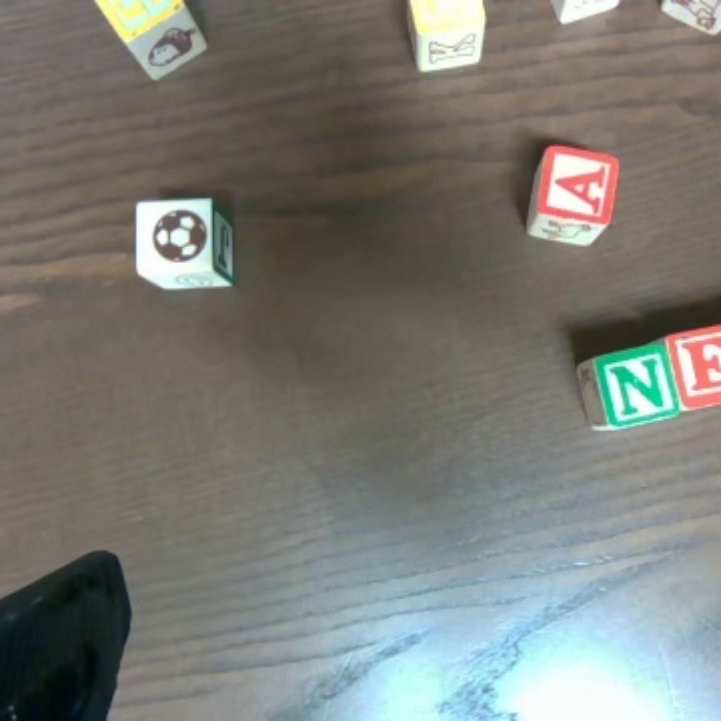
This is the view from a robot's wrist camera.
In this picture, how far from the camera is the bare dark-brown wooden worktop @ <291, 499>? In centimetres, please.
It's roughly 27.5 centimetres from the lens.

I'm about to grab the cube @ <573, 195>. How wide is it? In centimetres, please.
Around 3.3 centimetres across.

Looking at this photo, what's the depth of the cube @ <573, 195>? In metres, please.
0.260 metres.

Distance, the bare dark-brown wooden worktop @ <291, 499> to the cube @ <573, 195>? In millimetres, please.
171 millimetres or so.

